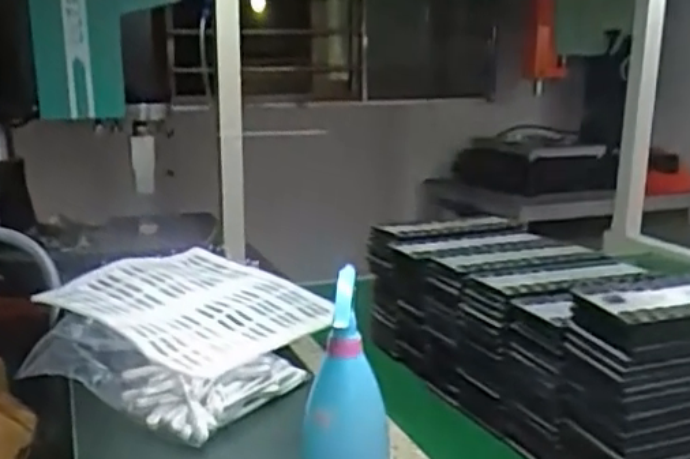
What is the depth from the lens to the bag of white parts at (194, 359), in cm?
99.8
